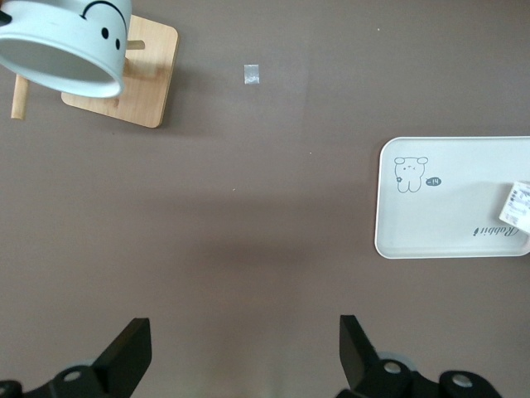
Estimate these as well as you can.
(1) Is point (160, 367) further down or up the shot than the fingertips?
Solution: down
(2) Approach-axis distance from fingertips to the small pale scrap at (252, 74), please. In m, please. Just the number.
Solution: 0.379
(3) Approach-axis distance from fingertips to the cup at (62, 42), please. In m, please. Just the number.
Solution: 0.086
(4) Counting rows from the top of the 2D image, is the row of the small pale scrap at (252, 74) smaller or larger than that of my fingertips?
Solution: smaller
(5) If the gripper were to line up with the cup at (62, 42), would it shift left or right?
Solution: left
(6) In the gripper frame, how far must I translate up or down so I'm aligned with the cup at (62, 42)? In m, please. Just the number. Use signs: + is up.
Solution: 0.173
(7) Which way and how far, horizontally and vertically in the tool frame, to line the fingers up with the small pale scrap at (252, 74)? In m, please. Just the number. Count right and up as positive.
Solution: [-0.014, 0.239]
